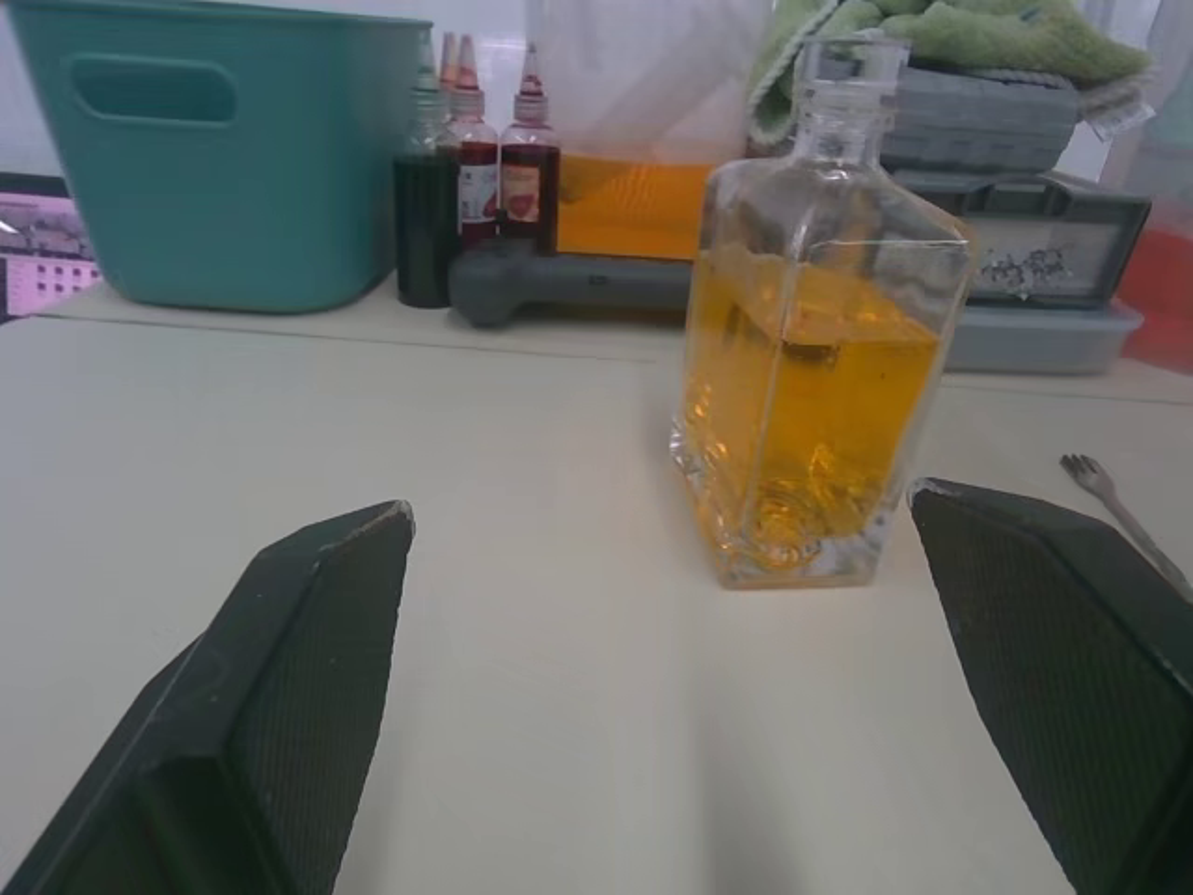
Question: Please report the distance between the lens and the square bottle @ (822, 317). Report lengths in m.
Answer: 0.196 m

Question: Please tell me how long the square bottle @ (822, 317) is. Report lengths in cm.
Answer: 15.8 cm

